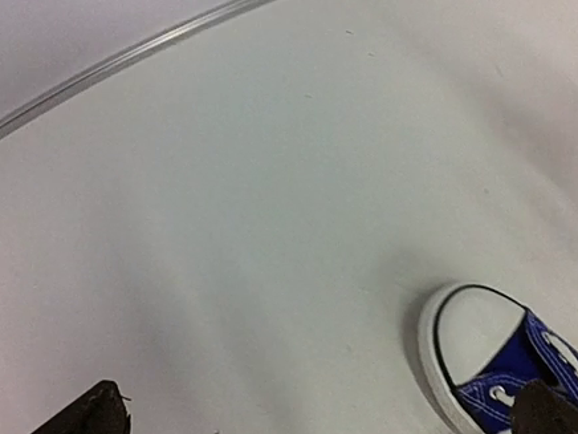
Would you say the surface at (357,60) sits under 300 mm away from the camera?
No

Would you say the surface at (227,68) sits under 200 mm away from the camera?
No

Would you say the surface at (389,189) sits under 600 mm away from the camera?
Yes

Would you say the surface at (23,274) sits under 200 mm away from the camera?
No

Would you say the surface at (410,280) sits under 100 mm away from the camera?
No

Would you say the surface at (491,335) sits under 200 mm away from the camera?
No

